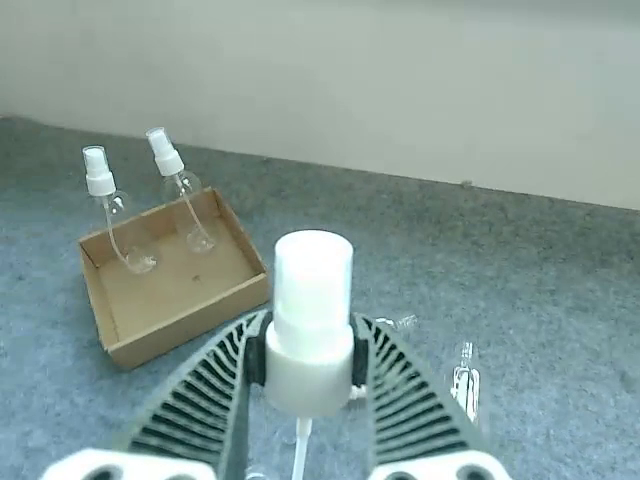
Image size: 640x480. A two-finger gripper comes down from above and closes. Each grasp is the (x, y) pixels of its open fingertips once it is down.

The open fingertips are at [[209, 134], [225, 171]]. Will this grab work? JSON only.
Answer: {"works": false, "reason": "misses"}

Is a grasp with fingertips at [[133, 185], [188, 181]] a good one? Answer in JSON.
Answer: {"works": false, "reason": "misses"}

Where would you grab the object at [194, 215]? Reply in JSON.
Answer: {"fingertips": [[147, 172], [192, 157]]}

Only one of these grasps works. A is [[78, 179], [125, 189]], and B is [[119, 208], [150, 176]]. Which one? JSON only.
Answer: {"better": "A", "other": "misses"}

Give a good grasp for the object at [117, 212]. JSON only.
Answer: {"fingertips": [[66, 195], [139, 172]]}

